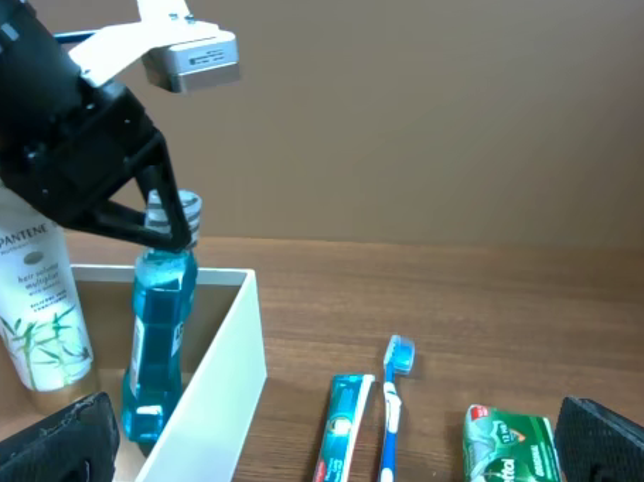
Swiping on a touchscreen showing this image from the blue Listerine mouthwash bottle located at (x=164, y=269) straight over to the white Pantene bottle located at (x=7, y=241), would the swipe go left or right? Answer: left
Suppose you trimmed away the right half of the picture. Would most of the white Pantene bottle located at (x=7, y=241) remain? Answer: yes
